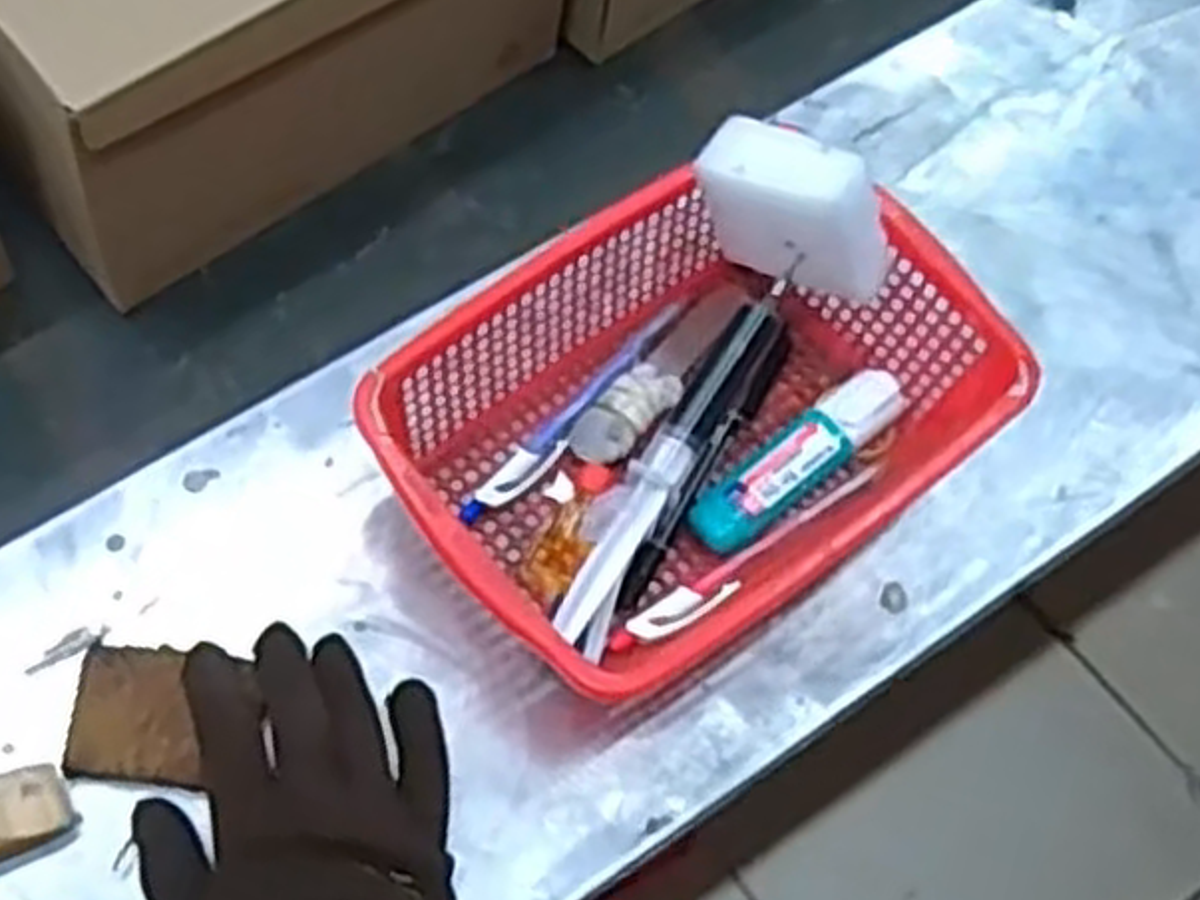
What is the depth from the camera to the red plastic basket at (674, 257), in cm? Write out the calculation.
Opposite edges: (454, 580), (926, 227)
Actual span parallel to the image plane ~ 22.5 cm
Apparent span = sqrt((926 - 454)**2 + (580 - 227)**2) = 589 px
Focal length ~ 1430 px
Distance = focal length * actual span / apparent span = 1430 * 22.5 / 589 = 54.6 cm
